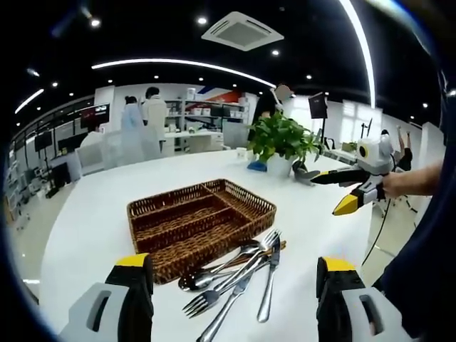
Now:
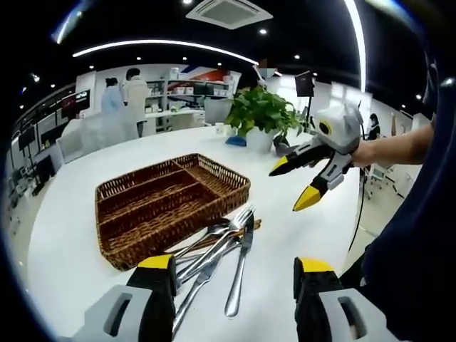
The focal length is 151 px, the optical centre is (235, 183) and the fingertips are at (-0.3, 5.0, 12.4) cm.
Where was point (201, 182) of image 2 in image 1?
[233, 207]
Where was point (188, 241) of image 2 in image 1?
[223, 259]
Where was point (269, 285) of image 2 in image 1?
[295, 295]
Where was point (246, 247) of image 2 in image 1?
[274, 264]
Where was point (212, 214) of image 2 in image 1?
[244, 236]
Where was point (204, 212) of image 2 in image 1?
[238, 234]
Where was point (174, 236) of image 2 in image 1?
[211, 255]
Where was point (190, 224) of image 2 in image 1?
[226, 244]
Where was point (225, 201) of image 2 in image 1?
[255, 225]
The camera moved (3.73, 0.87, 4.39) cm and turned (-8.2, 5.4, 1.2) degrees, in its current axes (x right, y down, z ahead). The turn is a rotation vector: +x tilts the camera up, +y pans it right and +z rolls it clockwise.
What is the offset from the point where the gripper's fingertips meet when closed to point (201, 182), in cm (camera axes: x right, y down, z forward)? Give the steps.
Same point in image 1: (233, 207)
Lens distortion: small
Without the rotation = (233, 207) rotated by (8.2, -5.4, -1.2) degrees = (219, 185)
Shift in x = 219 - 201 = 18 px
Pixels from centre = 219 - 235 = -16 px
Depth = (focal length * move right - pixels from centre * move ahead) / shift = (151 * 3.73 - (-16) * 4.39) / 18 = (563.23 - (-70.24)) / 18 = 633.47 / 18 = 35.2 cm
Right of the camera ≈ -8.1 cm
Down from the camera ≈ -0.1 cm
Offset = (right, down, depth) - fingertips = (-8.1, -0.1, 35.2) - (-0.3, 5.0, 12.4) = (-7.8, -5.1, 22.8) cm
Between the fingers? no
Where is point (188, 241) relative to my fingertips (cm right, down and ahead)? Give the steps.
Same point in image 1: (223, 259)
Lens distortion: too large to triangulate
Estimated depth ≈ 25.9 cm
Right of the camera ≈ -8.9 cm
Down from the camera ≈ 10.9 cm
Offset = (right, down, depth) - fingertips = (-8.9, 10.9, 25.9) - (-0.3, 5.0, 12.4) = (-8.6, 5.9, 13.5) cm
Between the fingers? no
